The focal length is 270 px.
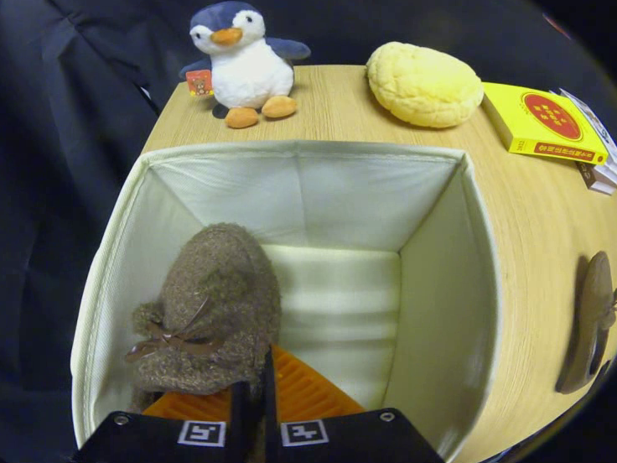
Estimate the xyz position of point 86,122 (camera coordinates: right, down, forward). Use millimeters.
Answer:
(-577, -353, 508)

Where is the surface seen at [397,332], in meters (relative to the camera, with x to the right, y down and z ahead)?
(0.088, 0.107, 0.236)

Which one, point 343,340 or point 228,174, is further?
point 343,340

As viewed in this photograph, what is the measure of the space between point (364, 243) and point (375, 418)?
0.647ft

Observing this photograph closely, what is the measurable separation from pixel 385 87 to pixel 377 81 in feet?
0.07

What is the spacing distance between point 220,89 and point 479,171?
39.3 cm

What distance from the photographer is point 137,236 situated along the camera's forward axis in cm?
14.1

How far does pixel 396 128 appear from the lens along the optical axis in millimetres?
368

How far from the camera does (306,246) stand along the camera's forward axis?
27.0cm

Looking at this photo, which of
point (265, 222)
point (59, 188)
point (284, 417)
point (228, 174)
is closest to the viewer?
point (284, 417)

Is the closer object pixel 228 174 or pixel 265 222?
pixel 228 174

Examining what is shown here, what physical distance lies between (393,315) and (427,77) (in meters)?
0.32

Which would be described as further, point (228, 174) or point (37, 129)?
point (37, 129)

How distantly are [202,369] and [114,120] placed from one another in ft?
2.74

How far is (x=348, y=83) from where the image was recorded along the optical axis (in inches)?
16.53

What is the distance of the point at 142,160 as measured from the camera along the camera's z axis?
0.15 meters

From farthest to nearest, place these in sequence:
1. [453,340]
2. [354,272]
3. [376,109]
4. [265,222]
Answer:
[376,109] → [354,272] → [265,222] → [453,340]

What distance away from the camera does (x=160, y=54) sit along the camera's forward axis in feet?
1.78

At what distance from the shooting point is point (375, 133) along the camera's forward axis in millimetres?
366

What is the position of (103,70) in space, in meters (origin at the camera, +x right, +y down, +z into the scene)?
(-0.521, -0.525, 0.464)

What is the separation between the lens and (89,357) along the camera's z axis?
0.09 meters

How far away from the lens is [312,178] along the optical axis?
16.4 cm

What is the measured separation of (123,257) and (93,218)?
759mm
